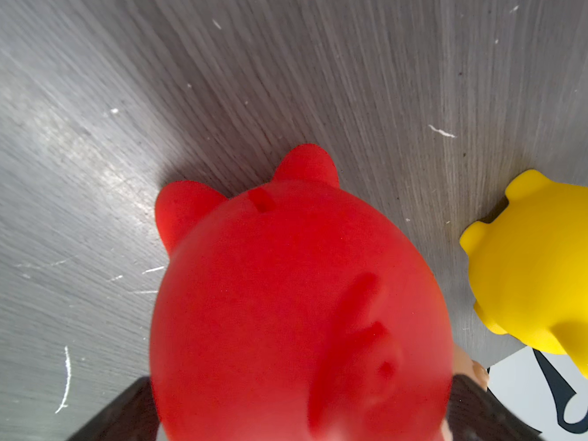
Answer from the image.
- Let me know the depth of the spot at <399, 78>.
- about 5.3 inches
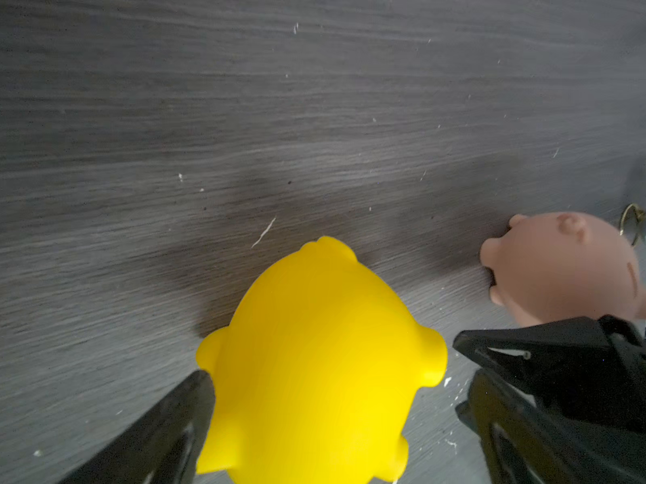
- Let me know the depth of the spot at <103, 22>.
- about 5.4 inches
